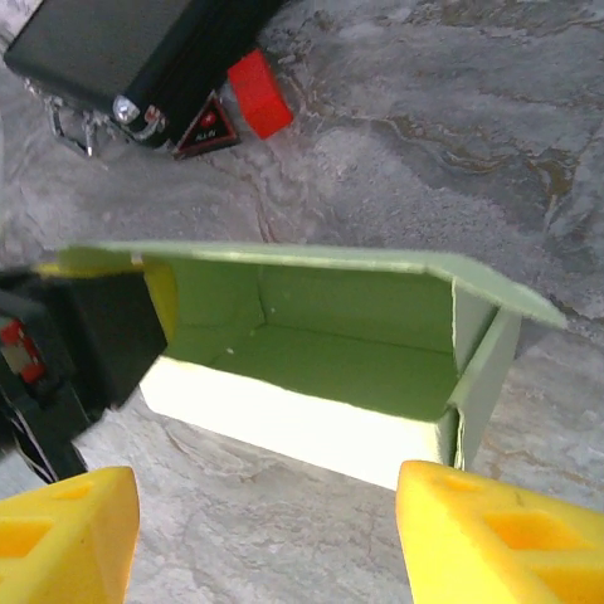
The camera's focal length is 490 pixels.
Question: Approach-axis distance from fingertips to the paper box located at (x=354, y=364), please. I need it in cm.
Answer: 14.8 cm

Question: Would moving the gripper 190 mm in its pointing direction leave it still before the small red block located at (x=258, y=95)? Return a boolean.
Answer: True

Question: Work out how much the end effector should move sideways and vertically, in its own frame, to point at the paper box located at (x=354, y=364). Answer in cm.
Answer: Right 4.7 cm; down 6.6 cm

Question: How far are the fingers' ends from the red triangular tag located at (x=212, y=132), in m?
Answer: 0.362 m

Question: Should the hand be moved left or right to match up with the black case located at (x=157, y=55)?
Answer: Left

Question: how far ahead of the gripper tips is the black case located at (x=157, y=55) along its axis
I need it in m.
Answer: 0.364 m

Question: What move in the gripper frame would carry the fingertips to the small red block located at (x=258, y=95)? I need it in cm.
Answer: Left 0.2 cm; up 5.6 cm; forward 32.2 cm

